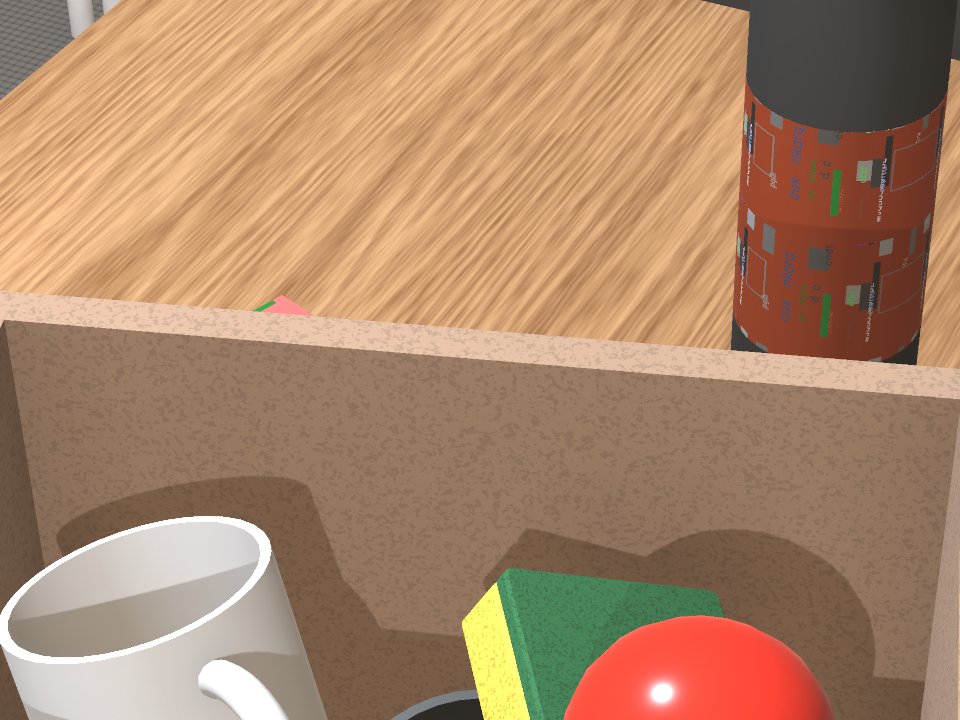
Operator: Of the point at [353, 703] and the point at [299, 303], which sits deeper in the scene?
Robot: Out of the point at [353, 703] and the point at [299, 303], the one further from the camera is the point at [299, 303].
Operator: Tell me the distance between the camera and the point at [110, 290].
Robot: Seen from the camera, the point at [110, 290] lies at a depth of 112.1 cm.
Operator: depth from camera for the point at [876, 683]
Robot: The depth of the point at [876, 683] is 77.2 cm.
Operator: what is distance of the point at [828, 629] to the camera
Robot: The distance between the lens and the point at [828, 629] is 76.1 cm.
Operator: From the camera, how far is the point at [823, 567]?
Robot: Looking through the camera, the point at [823, 567] is about 74.7 cm away.
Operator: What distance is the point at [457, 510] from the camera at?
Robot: The point at [457, 510] has a depth from the camera of 75.5 cm.
